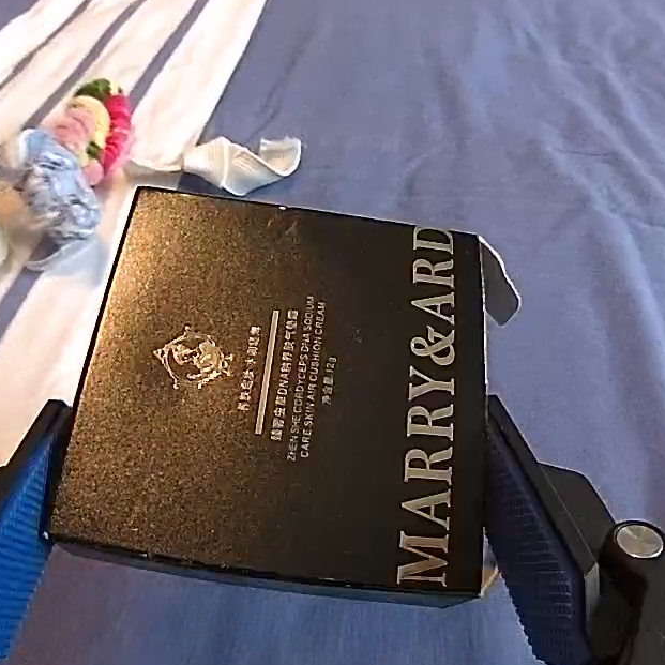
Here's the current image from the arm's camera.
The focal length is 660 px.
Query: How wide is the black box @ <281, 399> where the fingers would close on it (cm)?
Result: 7.0 centimetres.
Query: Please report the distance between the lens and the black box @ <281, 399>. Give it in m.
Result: 0.109 metres.
